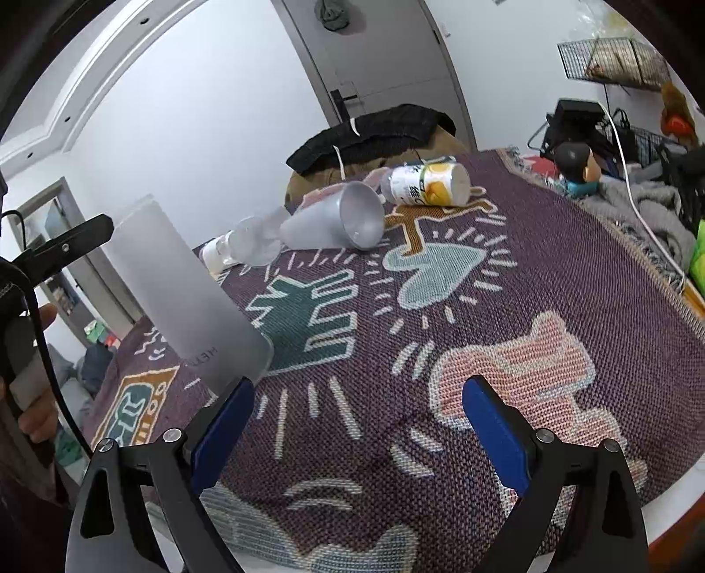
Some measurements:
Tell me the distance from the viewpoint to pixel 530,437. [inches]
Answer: 2.5 in
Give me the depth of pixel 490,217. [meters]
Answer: 0.302 m
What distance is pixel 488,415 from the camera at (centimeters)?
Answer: 8.4 cm
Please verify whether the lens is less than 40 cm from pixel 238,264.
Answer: No
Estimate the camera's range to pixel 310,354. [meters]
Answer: 0.233 m
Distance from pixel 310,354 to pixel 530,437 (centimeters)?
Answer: 19.3 cm
